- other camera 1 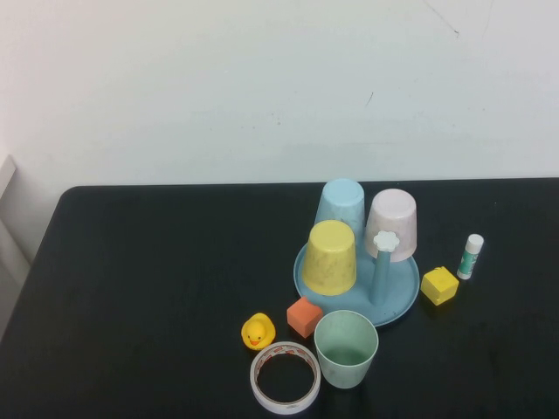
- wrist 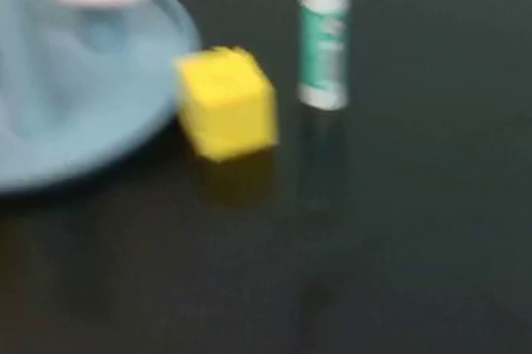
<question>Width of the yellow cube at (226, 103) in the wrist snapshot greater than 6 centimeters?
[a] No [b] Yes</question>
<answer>a</answer>
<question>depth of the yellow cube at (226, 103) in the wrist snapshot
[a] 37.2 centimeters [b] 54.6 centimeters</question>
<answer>a</answer>
